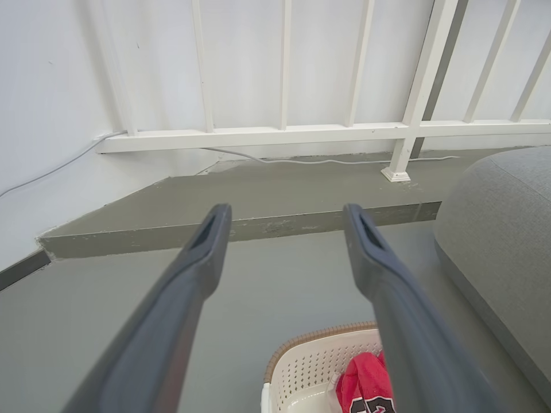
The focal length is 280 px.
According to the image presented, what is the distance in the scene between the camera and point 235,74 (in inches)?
33.59

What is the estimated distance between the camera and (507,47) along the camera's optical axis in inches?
30.88

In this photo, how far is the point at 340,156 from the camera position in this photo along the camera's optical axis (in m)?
1.01

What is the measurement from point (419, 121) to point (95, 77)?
0.84m

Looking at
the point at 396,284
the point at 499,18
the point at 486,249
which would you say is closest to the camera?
the point at 396,284

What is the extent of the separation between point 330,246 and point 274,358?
0.41 m

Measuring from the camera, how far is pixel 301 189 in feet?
2.76

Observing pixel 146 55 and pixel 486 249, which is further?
pixel 146 55

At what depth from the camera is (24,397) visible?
452 mm

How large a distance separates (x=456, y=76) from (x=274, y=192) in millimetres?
755

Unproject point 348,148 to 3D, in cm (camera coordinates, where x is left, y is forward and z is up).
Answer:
(-27.0, 102.6, 21.6)

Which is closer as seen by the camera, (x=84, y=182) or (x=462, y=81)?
(x=84, y=182)

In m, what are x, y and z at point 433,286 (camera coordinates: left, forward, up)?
(-0.368, 0.650, -0.187)

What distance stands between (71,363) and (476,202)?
80.8 centimetres

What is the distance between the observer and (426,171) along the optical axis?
94.6cm

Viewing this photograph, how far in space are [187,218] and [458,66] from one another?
100.1 cm

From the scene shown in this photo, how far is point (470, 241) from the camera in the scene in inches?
20.97

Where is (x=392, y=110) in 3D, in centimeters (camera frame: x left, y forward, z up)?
(-43.7, 102.4, 35.9)

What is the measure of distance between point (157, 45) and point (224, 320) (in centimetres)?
68.0

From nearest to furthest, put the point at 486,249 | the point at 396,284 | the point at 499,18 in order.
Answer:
1. the point at 396,284
2. the point at 486,249
3. the point at 499,18

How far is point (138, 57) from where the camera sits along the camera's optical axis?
0.66m

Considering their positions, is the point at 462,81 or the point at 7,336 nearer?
the point at 7,336

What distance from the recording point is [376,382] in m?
0.39
